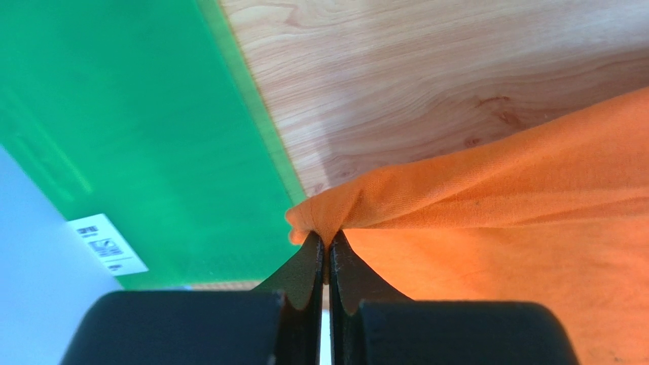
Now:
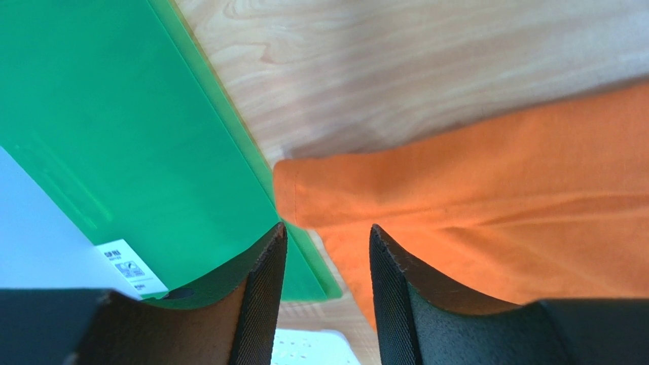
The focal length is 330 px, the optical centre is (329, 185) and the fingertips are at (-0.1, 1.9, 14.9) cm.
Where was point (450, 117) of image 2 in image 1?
[469, 90]
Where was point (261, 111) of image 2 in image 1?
[279, 76]
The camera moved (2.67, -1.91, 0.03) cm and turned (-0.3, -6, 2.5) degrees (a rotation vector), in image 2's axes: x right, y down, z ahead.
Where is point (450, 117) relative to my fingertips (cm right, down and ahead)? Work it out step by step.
In image 1: (469, 90)
Lens distortion: small
Corrected for the turn = (469, 90) rotated by (0.3, 6, -2.5) degrees = (507, 76)
Disparity in x = 507 − 450 = 57 px
Pixels from centre = 507 − 329 = 178 px
Depth = (focal length × move right − pixels from centre × move ahead) / disparity = (330 × 2.67 − 178 × 0.03) / 57 = (881.1 − 5.34) / 57 = 875.76 / 57 = 15.4 cm
Right of the camera = (x − centre x) × depth / focal length = (450 − 329) × 15.4 / 330 = 5.6 cm
Down from the camera = (y − centre y) × depth / focal length = (117 − 185) × 15.4 / 330 = -3.2 cm
From the fingertips = (right, down, depth) − fingertips = (5.6, -3.2, 15.4) − (-0.1, 1.9, 14.9) = (5.7, -5.1, 0.5) cm
Between the fingers? no
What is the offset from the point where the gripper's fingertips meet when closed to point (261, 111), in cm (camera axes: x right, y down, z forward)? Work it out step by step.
In image 1: (279, 76)
Lens distortion: small
Corrected for the turn = (279, 76) rotated by (0.3, 6, -2.5) degrees = (309, 77)
Disparity in x = 309 − 261 = 48 px
Pixels from centre = 309 − 329 = -20 px
Depth = (focal length × move right − pixels from centre × move ahead) / disparity = (330 × 2.67 − (-20) × 0.03) / 48 = (881.1 − (-0.6)) / 48 = 881.7 / 48 = 18.4 cm
Right of the camera = (x − centre x) × depth / focal length = (261 − 329) × 18.4 / 330 = -3.8 cm
Down from the camera = (y − centre y) × depth / focal length = (111 − 185) × 18.4 / 330 = -4.1 cm
From the fingertips = (right, down, depth) − fingertips = (-3.8, -4.1, 18.4) − (-0.1, 1.9, 14.9) = (-3.7, -6.0, 3.5) cm
Between the fingers? no
